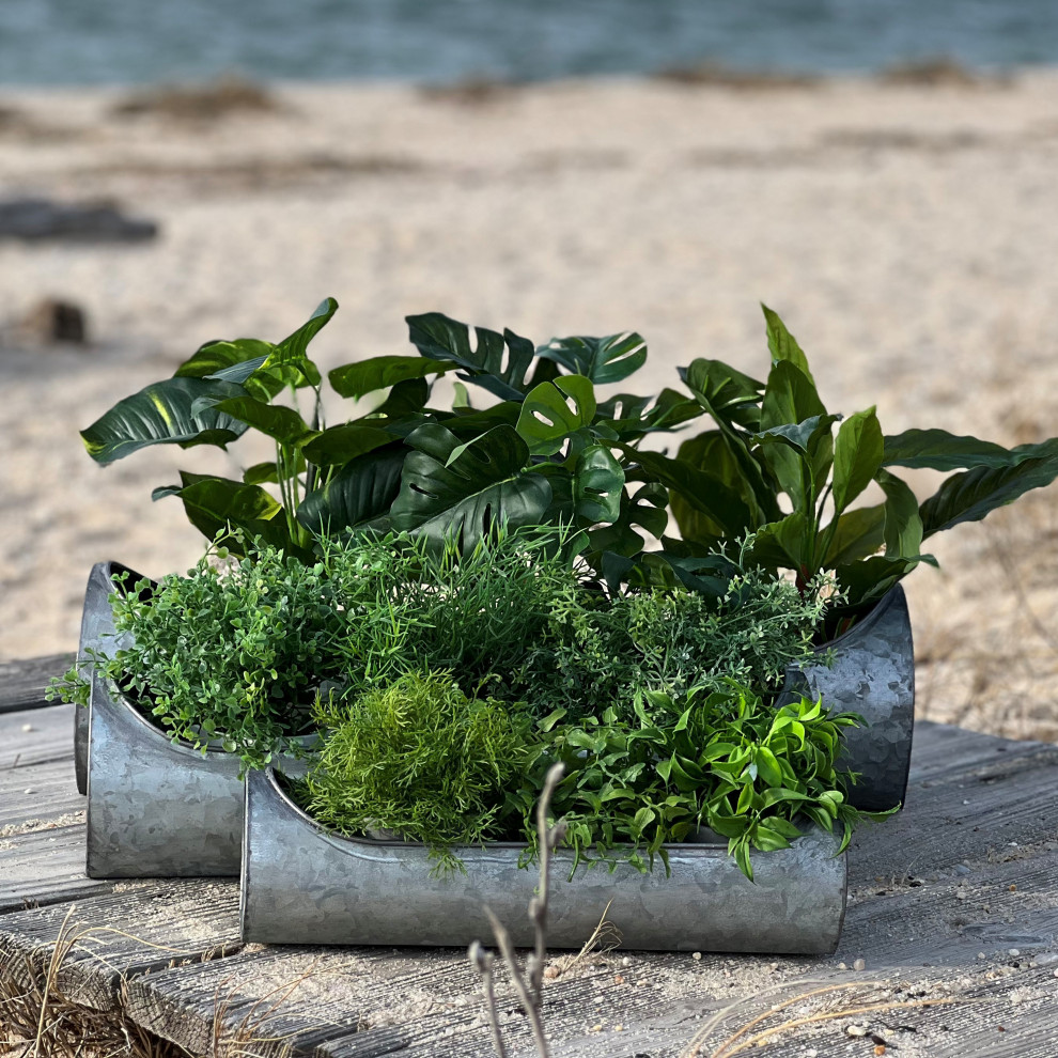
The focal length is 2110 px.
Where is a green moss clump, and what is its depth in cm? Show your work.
Location: (421, 763)
Edges: (295, 787), (532, 759)
Span in the image = sqrt((532 - 295)**2 + (787 - 759)**2) = 239 px
Physical span ~ 15.9 cm
Depth = focal length * physical span / span in the image = 2110 * 15.9 / 239 = 140.4 cm
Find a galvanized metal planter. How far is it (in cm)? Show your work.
Location: (454, 915)
Edges: (245, 876), (843, 911)
Span in the image = sqrt((843 - 245)**2 + (911 - 876)**2) = 599 px
Physical span ~ 39.9 cm
Depth = focal length * physical span / span in the image = 2110 * 39.9 / 599 = 140.5 cm
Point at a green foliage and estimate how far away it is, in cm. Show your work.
Location: (697, 773)
Edges: (543, 766), (841, 773)
Span in the image = sqrt((841 - 543)**2 + (773 - 766)**2) = 298 px
Physical span ~ 20.2 cm
Depth = focal length * physical span / span in the image = 2110 * 20.2 / 298 = 143.0 cm
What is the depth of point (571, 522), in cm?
154.7
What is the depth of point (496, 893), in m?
1.406
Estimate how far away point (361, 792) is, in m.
1.402
